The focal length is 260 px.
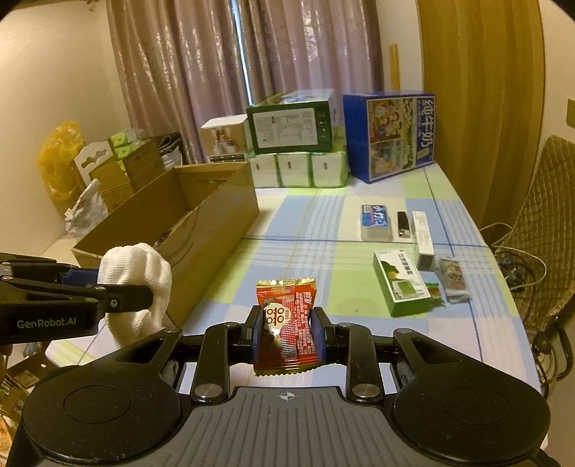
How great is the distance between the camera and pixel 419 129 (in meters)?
0.642

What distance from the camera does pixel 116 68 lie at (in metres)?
1.413

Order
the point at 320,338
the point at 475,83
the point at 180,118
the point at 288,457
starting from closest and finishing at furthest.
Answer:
the point at 288,457 → the point at 320,338 → the point at 475,83 → the point at 180,118

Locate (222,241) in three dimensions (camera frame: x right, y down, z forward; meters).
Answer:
(-0.116, -0.013, 0.476)

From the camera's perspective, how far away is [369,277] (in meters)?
0.422

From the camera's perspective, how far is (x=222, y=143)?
69.9 centimetres

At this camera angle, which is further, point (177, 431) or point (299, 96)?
point (299, 96)

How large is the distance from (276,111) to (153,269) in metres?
0.532

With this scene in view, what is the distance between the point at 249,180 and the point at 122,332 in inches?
17.78

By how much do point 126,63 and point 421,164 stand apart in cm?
212.0

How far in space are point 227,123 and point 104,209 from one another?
35.27 inches

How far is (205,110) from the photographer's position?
1598 millimetres

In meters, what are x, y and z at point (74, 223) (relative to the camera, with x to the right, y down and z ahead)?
(-1.016, -0.124, 0.993)

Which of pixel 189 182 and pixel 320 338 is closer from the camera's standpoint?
pixel 320 338

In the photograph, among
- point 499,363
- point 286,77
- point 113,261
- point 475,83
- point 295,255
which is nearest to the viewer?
point 113,261

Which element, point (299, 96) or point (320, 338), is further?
point (299, 96)

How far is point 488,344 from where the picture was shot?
278 mm

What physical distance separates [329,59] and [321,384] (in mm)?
1620

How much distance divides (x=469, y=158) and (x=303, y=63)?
1.104 m

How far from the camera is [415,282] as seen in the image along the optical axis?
13.93 inches

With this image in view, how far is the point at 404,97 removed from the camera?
56.9 cm

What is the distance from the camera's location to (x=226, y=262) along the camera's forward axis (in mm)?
500

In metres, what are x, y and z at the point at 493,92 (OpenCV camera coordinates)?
(0.671, -0.509, 0.563)
